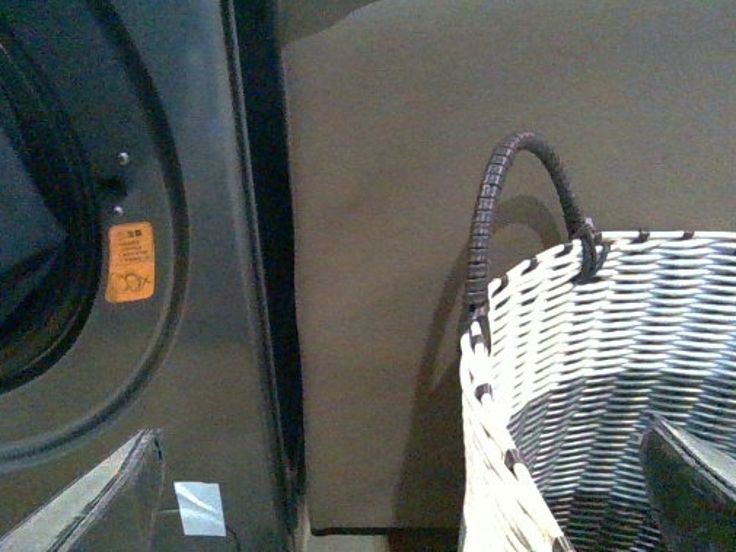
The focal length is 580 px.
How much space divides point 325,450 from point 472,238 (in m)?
0.304

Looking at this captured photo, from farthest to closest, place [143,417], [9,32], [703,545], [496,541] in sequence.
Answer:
[143,417] > [9,32] > [496,541] > [703,545]

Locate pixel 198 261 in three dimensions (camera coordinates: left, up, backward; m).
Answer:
(0.121, 0.010, -0.412)

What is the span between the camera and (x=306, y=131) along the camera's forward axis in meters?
0.388

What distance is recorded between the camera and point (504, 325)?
34.2 centimetres

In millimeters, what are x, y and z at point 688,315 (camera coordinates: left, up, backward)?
(-230, -29, -425)

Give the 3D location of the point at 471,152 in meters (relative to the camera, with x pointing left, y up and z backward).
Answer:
(-0.068, 0.081, -0.390)

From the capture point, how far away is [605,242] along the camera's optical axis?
389mm

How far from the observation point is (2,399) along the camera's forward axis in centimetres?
47.2

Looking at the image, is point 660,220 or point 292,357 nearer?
point 660,220

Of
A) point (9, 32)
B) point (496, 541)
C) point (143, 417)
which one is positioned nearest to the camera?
point (496, 541)

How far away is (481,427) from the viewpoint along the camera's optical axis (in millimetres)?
225

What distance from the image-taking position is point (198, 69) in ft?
1.154

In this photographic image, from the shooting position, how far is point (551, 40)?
35.9 cm

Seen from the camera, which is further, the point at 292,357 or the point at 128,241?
the point at 292,357

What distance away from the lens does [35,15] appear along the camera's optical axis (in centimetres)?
33.5

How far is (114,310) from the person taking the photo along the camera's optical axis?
0.431 m

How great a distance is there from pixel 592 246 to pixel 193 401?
32.4cm

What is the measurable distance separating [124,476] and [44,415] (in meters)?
0.472

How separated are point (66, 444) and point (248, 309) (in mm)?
225

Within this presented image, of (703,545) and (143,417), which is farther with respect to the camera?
(143,417)

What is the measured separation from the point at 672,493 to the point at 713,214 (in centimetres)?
37.7

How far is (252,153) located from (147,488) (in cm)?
33.4
